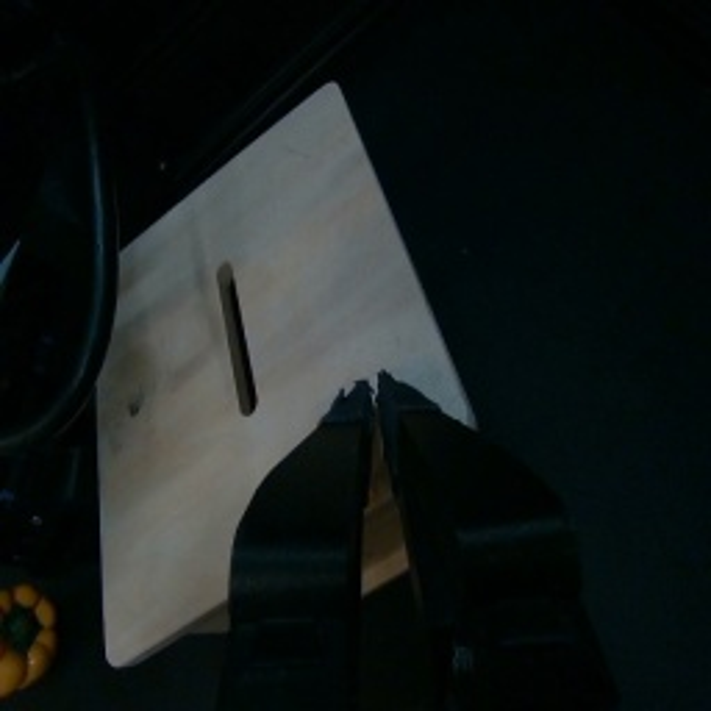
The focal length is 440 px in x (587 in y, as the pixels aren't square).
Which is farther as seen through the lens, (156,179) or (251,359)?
(156,179)

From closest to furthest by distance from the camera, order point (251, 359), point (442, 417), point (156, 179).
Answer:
point (442, 417) → point (251, 359) → point (156, 179)

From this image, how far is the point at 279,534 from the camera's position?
0.074 m

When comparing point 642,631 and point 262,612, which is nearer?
point 262,612

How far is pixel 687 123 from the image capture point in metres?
0.233

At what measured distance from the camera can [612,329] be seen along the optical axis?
0.218 m

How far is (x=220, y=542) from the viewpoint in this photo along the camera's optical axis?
0.155 meters

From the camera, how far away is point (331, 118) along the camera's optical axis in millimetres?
196

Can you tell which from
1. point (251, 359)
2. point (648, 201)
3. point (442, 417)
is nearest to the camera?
point (442, 417)

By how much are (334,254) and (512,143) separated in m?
0.158

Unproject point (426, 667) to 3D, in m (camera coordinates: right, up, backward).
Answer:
(0.033, -0.108, -0.206)

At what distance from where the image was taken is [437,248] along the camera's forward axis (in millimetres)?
267

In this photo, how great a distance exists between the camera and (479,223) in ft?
0.858

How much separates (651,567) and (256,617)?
0.187 m

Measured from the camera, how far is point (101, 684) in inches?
10.56

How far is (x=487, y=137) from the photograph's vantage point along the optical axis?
276mm

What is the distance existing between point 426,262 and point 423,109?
0.301 feet

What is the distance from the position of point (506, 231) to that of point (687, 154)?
3.70 inches

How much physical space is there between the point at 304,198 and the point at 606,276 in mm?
159

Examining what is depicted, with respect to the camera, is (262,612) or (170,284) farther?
(170,284)

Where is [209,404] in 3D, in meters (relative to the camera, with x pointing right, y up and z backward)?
(-0.058, -0.012, -0.174)

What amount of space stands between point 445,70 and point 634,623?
10.66 inches

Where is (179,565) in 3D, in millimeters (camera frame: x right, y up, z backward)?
(-64, -55, -158)
